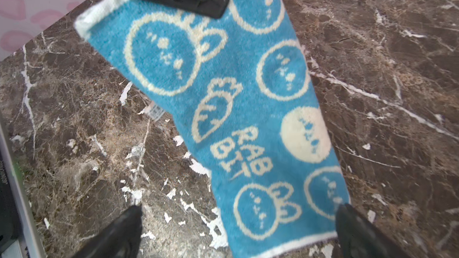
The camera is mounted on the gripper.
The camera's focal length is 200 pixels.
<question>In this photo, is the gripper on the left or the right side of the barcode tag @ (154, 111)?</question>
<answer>Right</answer>
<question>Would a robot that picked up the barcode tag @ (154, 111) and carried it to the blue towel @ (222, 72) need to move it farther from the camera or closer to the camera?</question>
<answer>Closer</answer>
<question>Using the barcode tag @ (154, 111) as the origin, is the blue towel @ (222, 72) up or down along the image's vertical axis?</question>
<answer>Up</answer>
